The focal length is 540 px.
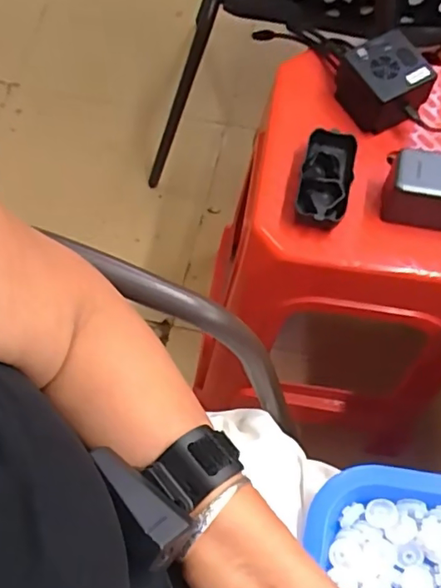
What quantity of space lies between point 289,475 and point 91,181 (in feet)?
3.67

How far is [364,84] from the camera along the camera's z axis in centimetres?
67.9

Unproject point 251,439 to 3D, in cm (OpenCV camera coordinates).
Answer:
(2.5, 11.8, 42.2)

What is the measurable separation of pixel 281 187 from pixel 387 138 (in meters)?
0.14

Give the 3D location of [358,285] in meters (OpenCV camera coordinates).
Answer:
(0.148, -0.004, 0.611)

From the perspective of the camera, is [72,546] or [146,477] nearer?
[72,546]

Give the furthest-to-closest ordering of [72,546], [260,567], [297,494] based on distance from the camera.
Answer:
[297,494] → [260,567] → [72,546]

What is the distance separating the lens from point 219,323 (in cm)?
41.7

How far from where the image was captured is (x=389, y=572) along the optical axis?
0.34 m

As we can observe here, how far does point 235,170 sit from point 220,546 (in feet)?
3.62

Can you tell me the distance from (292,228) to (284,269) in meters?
0.04

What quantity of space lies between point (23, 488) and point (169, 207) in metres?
1.12

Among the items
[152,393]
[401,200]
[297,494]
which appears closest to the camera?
[152,393]

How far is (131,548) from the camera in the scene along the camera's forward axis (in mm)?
249

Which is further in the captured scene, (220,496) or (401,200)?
(401,200)

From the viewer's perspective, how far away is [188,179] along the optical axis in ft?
4.24

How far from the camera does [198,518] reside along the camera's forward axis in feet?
0.91

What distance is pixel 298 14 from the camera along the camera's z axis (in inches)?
38.74

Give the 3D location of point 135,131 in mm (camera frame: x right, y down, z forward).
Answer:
(-248, -442, 1665)

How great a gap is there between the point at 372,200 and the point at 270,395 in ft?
0.88

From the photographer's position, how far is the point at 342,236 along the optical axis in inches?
23.70

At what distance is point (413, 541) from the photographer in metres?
0.34

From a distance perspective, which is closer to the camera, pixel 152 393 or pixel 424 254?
pixel 152 393
